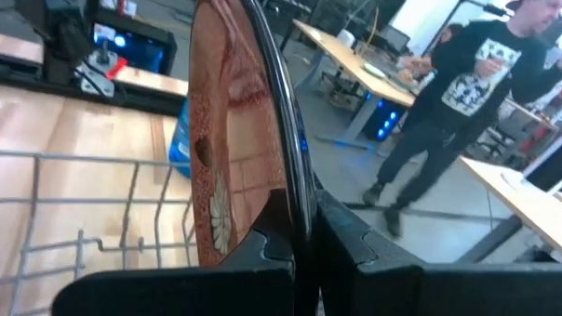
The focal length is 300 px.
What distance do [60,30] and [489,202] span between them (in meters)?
4.171

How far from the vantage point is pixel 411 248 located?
211.0 cm

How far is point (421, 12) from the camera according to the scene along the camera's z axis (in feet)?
12.302

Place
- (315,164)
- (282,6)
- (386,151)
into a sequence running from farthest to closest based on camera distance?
(282,6)
(386,151)
(315,164)

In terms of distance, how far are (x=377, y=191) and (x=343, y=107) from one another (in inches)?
67.78

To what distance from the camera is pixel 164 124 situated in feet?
1.981

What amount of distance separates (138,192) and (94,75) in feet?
0.907

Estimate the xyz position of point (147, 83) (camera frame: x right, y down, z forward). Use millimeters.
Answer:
(-304, -171, 689)

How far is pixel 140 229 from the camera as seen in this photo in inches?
15.63

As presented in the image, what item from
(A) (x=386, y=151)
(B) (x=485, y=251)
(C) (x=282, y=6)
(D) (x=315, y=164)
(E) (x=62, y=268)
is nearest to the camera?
(E) (x=62, y=268)

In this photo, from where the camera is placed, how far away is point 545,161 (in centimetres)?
152.8

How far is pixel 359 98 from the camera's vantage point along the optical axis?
13.255 ft

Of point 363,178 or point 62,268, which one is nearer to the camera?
point 62,268

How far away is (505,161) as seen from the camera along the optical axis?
4.541 m

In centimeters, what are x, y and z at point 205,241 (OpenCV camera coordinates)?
(-4.5, 5.0, 18.2)

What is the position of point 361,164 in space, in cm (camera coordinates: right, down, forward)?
(76.4, 6.5, 287.7)

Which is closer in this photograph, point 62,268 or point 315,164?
point 62,268

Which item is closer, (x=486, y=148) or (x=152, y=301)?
(x=152, y=301)

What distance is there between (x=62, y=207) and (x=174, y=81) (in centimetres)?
45.2

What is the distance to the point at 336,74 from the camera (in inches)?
166.41

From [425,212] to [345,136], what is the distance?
103.4cm

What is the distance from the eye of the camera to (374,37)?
387.9 centimetres

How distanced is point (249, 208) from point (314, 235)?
50 millimetres
